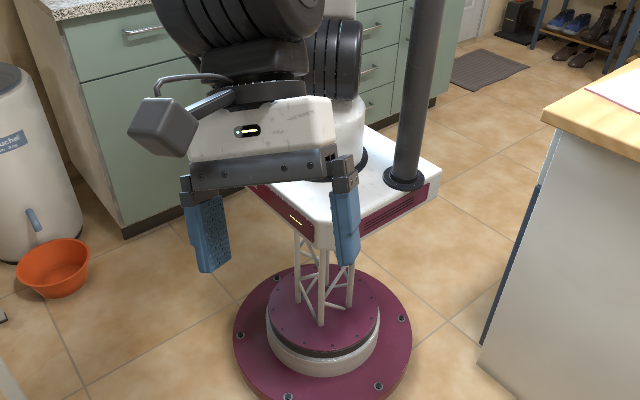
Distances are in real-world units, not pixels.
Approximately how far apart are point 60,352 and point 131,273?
0.35 metres

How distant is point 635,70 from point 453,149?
1.35m

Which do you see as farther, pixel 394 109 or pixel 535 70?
pixel 535 70

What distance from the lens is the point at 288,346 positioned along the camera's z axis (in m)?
1.36

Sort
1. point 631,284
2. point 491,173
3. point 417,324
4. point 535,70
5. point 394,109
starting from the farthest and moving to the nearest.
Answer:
1. point 535,70
2. point 394,109
3. point 491,173
4. point 417,324
5. point 631,284

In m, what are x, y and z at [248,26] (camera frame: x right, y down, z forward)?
(-0.045, -0.109, 0.306)

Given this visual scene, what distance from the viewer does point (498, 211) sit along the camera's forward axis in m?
2.06

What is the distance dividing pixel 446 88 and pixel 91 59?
186.5cm

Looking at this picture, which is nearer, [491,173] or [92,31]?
[92,31]

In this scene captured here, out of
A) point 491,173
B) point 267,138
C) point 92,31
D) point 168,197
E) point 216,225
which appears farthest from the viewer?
point 491,173

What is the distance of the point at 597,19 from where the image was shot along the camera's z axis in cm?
341.6

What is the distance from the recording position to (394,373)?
1400 mm

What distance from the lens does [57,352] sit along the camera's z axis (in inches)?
58.62

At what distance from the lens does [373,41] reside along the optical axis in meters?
2.12

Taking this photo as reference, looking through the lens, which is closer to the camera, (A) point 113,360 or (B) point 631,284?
(B) point 631,284

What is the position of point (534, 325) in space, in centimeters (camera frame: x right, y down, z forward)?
(54.5, 31.9, 123.4)

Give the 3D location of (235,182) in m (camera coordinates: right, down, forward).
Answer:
(-0.057, -0.012, 0.329)

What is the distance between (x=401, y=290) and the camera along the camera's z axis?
1.71 m

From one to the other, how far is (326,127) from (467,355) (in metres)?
1.36

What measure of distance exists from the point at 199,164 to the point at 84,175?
6.155 ft

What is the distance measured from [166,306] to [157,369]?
0.24m

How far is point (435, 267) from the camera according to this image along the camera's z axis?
179.7cm

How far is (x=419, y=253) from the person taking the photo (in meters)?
1.85
